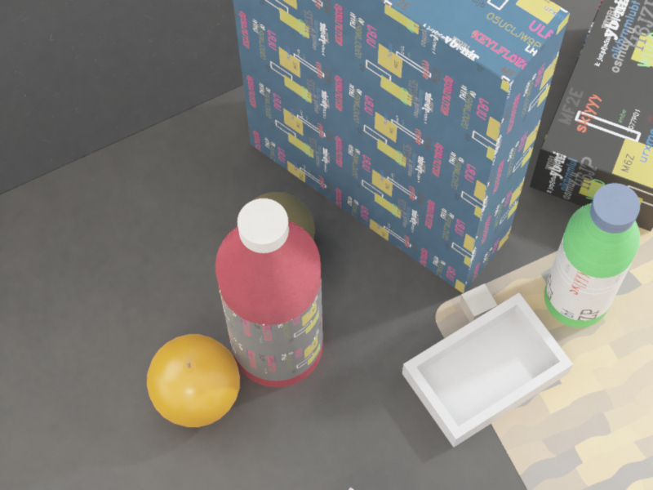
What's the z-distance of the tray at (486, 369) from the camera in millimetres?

986

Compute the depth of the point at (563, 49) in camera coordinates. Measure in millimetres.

1102

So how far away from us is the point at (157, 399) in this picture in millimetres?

936

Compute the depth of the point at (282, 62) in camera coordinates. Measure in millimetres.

910

